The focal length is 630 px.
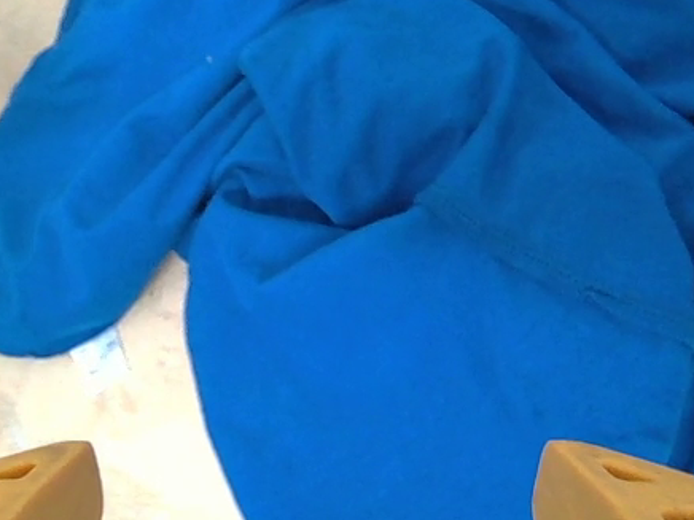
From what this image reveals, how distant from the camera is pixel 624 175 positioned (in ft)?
0.610

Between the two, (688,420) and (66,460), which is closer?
(66,460)

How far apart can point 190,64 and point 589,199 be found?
0.181 meters

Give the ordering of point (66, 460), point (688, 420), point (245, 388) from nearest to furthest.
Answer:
point (66, 460), point (688, 420), point (245, 388)

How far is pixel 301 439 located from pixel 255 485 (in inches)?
1.10

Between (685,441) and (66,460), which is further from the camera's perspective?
(685,441)

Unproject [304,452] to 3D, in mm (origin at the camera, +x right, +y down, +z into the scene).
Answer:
(-15, 70, 228)

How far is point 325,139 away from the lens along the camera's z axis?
0.210 meters

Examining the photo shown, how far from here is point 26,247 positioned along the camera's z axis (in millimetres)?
303

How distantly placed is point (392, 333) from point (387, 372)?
0.014m

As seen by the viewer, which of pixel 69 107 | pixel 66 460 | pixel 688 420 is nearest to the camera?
pixel 66 460

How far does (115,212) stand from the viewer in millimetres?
272

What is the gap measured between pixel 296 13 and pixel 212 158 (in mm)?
68

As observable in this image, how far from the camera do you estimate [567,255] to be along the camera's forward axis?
7.32 inches

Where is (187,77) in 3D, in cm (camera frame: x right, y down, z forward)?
(-7.0, -8.0, 27.0)

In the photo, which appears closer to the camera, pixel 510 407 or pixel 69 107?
pixel 510 407

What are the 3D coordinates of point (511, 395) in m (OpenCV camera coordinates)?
(0.051, 0.042, 0.197)

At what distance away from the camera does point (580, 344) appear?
19.0 cm

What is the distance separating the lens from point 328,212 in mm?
218

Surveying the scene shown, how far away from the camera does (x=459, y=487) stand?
0.204 metres

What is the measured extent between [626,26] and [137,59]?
208 mm

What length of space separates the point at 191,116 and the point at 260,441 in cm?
13.8

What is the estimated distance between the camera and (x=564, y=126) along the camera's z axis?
7.55 inches
